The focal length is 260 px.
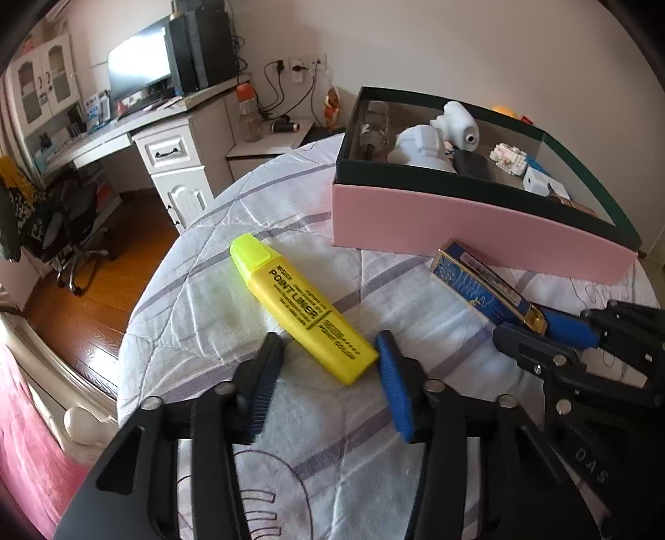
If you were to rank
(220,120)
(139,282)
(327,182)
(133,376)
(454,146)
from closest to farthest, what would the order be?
(133,376) → (327,182) → (454,146) → (220,120) → (139,282)

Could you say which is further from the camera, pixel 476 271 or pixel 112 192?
pixel 112 192

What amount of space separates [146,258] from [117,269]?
23.5 cm

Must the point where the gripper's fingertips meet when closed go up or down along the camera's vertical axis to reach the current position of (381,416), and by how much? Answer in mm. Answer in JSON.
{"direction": "down", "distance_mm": 26}

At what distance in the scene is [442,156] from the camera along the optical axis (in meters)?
0.152

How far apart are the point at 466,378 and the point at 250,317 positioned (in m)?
0.111

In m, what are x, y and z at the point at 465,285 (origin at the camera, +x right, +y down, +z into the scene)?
(0.076, 0.006, 0.125)

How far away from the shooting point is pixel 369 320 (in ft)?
0.410

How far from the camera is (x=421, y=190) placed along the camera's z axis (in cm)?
12.0

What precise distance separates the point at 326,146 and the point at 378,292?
0.631 ft

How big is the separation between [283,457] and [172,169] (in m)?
1.007

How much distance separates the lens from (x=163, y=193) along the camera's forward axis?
2.867ft

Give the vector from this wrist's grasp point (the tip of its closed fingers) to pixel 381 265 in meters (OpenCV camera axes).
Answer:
(0.033, -0.039, 0.016)

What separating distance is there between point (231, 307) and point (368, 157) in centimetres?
18.0

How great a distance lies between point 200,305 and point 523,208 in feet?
0.628

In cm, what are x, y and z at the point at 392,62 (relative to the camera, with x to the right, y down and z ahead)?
(28.9, -91.5, 80.3)

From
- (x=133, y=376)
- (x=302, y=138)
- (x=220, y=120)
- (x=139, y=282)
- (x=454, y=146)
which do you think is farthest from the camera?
(x=139, y=282)

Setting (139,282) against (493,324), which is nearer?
(493,324)

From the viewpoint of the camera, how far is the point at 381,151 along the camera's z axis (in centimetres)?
22.6

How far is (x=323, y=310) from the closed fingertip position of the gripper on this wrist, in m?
0.022

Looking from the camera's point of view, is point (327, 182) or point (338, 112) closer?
point (327, 182)

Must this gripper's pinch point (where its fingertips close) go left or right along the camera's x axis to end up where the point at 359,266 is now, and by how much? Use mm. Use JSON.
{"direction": "right", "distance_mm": 19}

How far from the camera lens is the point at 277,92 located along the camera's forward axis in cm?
97.6

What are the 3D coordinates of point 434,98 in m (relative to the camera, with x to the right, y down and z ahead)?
(0.137, -0.220, 0.245)

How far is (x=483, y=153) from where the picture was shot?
9.67 inches

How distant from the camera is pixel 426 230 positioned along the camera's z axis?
137mm

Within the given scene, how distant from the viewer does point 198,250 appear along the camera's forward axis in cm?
16.0
